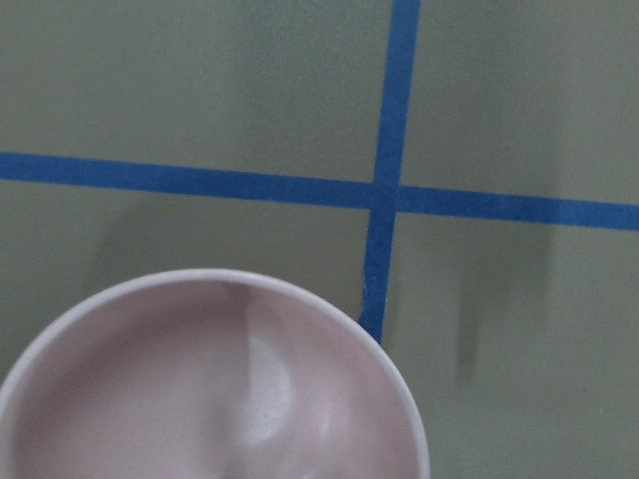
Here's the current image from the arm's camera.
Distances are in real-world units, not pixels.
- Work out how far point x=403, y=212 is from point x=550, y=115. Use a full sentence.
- Measured point to point, point x=403, y=212 and point x=550, y=115 are 6.7 centimeters apart.
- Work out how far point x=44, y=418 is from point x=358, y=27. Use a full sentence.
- Measured point to point, point x=44, y=418 and point x=358, y=27 are 16.7 centimeters apart.
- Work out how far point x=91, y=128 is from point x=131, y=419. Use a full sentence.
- Measured point to point, point x=91, y=128 and point x=131, y=419 are 10.7 centimeters apart.
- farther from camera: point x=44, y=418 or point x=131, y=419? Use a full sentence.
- Measured from the camera, the farther of point x=44, y=418 and point x=131, y=419 is point x=131, y=419.
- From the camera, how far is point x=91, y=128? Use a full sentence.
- From the lens, point x=91, y=128 is about 17.1 centimeters away.
